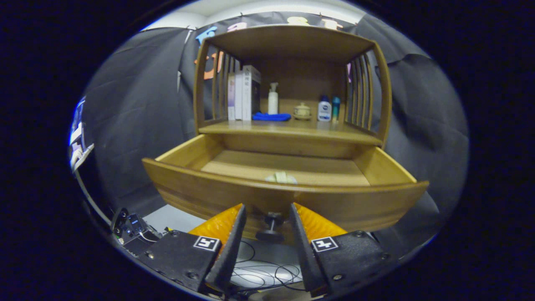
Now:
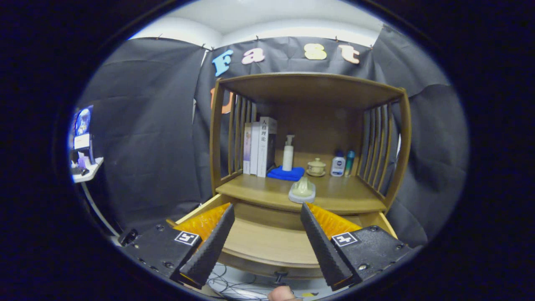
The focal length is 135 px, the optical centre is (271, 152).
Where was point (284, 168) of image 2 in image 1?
[270, 112]
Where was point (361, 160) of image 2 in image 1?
[347, 106]
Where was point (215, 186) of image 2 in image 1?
[199, 127]
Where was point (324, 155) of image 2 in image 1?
[309, 101]
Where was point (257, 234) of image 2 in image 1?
[245, 174]
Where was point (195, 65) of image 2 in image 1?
[180, 43]
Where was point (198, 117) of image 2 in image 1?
[183, 87]
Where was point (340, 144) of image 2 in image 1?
[324, 92]
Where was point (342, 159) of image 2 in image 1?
[328, 103]
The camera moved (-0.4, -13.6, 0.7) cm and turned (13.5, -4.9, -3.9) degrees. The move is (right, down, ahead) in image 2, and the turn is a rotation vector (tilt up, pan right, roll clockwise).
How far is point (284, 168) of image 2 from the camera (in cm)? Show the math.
Same point in image 1: (270, 112)
Lens distortion: too large to triangulate
Depth ≈ 61.6 cm
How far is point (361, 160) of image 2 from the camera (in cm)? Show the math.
Same point in image 1: (347, 106)
Lens distortion: too large to triangulate
Depth ≈ 53.3 cm
